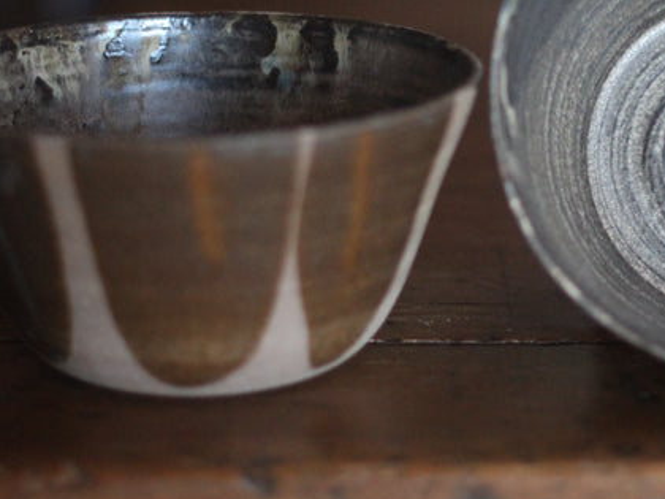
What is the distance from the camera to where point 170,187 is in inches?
17.6

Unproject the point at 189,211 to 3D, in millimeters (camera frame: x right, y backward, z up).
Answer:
(-41, -453, 11)

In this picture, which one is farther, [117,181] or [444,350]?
[444,350]

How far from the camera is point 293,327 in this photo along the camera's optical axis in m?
0.49

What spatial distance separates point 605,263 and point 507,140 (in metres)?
0.09

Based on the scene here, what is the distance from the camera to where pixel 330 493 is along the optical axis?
473mm

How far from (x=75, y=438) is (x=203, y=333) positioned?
5cm

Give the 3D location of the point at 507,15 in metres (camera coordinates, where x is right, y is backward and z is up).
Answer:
(0.06, -0.49, 0.08)

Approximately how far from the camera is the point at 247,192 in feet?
1.48

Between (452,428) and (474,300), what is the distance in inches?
4.3

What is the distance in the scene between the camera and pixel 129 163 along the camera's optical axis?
1.45 ft

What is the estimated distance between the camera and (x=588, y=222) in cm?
55

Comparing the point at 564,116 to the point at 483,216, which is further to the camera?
the point at 483,216

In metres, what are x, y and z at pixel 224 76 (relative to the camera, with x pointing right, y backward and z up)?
(-0.04, -0.60, 0.07)

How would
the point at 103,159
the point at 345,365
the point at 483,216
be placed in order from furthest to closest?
1. the point at 483,216
2. the point at 345,365
3. the point at 103,159

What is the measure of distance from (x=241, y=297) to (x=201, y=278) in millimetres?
15

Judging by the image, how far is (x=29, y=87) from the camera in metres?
0.58

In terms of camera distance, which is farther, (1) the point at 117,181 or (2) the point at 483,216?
(2) the point at 483,216

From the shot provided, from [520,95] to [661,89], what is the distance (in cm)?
10

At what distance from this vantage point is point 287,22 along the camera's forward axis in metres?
0.59

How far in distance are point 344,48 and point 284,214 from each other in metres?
0.14

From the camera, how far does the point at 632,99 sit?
0.58 m

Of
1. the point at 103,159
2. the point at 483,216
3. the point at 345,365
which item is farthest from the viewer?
the point at 483,216
